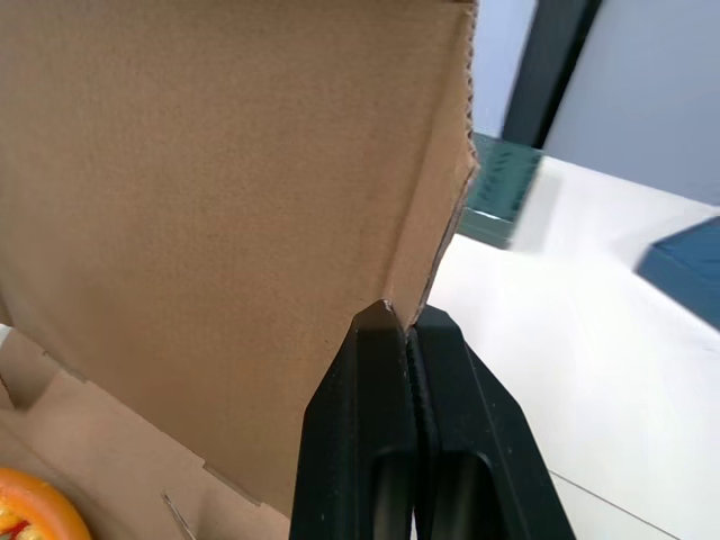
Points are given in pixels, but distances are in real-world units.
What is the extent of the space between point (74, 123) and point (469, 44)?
4.56 inches

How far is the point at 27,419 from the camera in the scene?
23.9 centimetres

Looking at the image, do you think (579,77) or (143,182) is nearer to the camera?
(143,182)

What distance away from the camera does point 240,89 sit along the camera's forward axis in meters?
0.097

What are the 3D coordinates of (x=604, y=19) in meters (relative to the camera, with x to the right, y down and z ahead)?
(0.316, -0.326, 0.563)

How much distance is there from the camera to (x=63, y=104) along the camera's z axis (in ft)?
0.414

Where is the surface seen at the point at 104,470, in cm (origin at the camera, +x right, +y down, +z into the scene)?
(-12.9, 10.0, 21.8)

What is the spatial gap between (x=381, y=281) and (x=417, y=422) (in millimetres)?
43

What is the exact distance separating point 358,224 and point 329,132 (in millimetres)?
21

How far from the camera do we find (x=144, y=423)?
23.5 centimetres

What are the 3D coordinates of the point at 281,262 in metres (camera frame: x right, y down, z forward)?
(-0.021, -0.002, 0.115)

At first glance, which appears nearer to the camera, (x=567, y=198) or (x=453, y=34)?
(x=453, y=34)

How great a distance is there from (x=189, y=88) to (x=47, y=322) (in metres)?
0.206

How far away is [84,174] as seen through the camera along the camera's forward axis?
0.451 feet

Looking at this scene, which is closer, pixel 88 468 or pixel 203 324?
pixel 203 324

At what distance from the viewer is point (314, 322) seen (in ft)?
0.390

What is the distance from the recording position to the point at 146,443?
227 mm

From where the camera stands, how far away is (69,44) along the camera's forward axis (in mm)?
115

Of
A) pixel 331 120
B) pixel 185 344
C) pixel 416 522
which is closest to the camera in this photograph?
pixel 416 522

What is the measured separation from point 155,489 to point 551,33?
0.655m

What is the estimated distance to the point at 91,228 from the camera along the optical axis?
5.90 inches

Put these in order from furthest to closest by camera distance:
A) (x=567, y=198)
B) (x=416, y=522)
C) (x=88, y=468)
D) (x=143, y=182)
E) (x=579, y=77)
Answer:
(x=579, y=77)
(x=567, y=198)
(x=88, y=468)
(x=143, y=182)
(x=416, y=522)

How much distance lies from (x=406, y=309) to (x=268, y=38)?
6.2 cm
